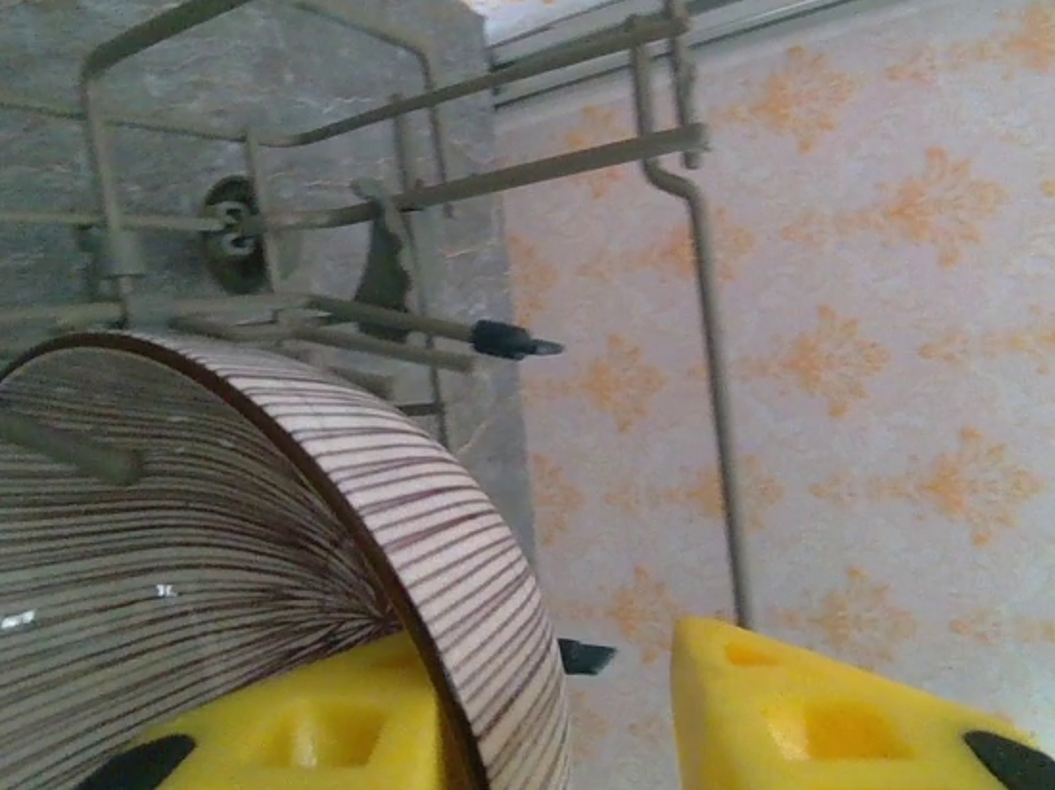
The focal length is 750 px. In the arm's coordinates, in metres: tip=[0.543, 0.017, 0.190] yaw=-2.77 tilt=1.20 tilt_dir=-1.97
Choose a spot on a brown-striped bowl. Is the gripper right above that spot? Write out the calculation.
Brown-striped bowl: at (242, 532)
Going straight down, the gripper lands at: (93, 630)
Error right in the picture: about 0.006 m
Error up in the picture: about 0.018 m
Picture right, in the arm's axes = (cos(yaw), sin(yaw)) = (cos(-2.77), sin(-2.77)) = (-0.932, -0.363)
Picture up, in the arm's axes = (-sin(yaw), cos(yaw)) = (0.363, -0.932)
Move = error right * picture right + error up * picture up = 0.006 * (-0.932, -0.363) + 0.018 * (0.363, -0.932) = (0.001, -0.019) m
Target = tip + move = (0.543, 0.017) + (0.001, -0.019) = (0.544, -0.002) m
Distance to move = sqrt(0.001^2 + (-0.019)^2) = 0.019 m
Lined up (within 0.02 m)? 0.019 < 0.02, so yes
